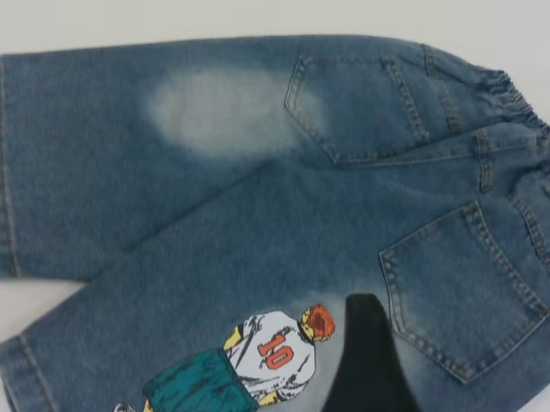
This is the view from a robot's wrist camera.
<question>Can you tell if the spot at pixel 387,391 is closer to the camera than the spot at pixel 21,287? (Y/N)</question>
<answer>Y</answer>
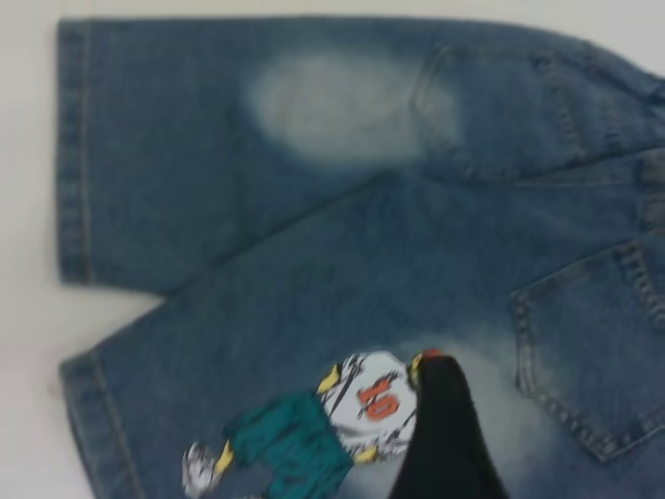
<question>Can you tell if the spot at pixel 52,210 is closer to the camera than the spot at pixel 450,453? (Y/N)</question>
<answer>N</answer>
